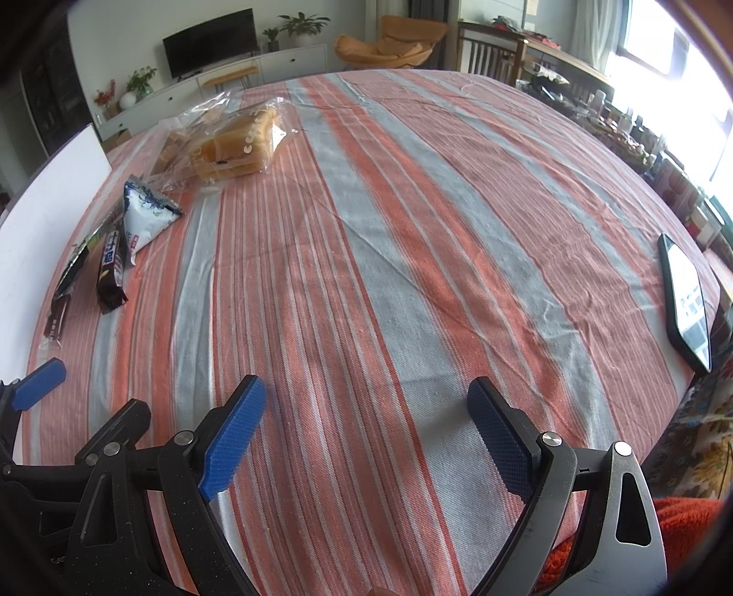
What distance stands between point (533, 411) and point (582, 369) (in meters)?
0.04

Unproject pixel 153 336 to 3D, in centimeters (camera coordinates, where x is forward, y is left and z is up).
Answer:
(12.9, 12.0, -1.9)

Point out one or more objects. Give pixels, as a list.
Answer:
- phone (687, 302)

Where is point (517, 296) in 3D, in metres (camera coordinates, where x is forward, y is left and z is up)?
(0.139, -0.085, 0.004)

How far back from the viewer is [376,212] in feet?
0.58

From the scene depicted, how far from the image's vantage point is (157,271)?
0.16 metres

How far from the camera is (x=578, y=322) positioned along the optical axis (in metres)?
0.13

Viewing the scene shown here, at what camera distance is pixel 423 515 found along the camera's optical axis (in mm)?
85

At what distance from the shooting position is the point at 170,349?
0.12m

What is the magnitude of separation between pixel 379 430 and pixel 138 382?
0.425 feet

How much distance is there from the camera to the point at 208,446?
0.07 meters

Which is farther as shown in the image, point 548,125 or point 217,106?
point 548,125

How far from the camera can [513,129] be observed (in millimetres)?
274

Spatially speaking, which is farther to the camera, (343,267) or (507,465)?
(343,267)

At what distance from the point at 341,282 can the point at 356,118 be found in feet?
0.76

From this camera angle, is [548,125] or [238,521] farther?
[548,125]

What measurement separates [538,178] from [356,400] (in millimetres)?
248

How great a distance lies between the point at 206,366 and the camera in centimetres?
12.0
